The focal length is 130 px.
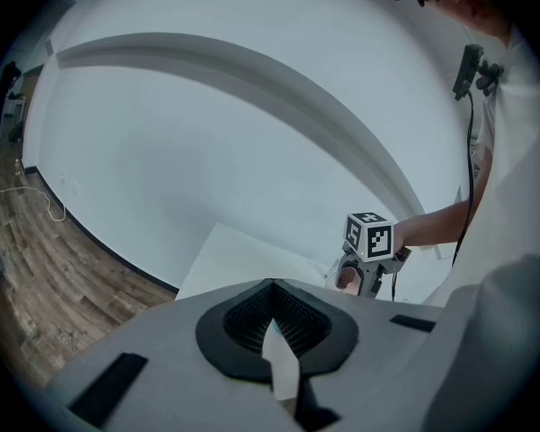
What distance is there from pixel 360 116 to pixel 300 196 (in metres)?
0.47

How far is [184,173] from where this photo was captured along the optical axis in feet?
1.92

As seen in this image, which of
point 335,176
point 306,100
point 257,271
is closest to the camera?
point 257,271

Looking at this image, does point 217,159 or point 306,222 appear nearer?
point 217,159

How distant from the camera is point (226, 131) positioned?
54.6cm

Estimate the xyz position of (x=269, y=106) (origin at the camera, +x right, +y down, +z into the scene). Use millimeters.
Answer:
(-4, -519, 527)

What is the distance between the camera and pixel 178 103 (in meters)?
0.47

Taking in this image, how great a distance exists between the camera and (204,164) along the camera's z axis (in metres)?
0.58

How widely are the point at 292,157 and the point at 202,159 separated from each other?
17.08 inches

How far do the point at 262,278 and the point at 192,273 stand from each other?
0.23 m

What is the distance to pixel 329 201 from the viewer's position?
707mm

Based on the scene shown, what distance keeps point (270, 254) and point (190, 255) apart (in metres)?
0.51

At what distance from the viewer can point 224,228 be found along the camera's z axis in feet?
1.97

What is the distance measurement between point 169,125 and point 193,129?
0.459 feet

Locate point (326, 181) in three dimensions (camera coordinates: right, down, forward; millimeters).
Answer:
(301, -183, 671)

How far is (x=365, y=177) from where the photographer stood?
685 millimetres

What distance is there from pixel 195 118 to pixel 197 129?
5.6 cm

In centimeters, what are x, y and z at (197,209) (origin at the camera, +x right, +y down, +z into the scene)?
(-37.7, -3.4, 65.0)

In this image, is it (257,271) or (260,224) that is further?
(260,224)

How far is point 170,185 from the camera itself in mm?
594

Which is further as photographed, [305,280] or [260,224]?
[260,224]

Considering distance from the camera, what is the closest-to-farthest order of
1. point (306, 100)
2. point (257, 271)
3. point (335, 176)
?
point (257, 271), point (306, 100), point (335, 176)

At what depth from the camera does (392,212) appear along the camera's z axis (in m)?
0.79
